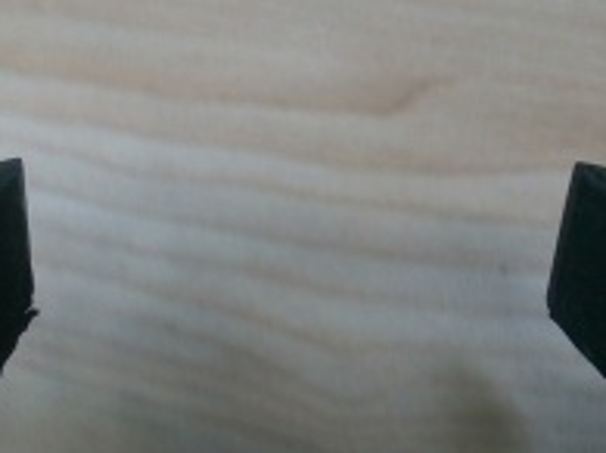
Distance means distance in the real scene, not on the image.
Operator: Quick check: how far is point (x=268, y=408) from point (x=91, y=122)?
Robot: 7 cm.
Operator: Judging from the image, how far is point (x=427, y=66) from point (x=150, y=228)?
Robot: 7 cm.
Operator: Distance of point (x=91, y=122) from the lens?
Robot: 14 cm.
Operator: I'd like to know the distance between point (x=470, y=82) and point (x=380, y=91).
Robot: 2 cm.
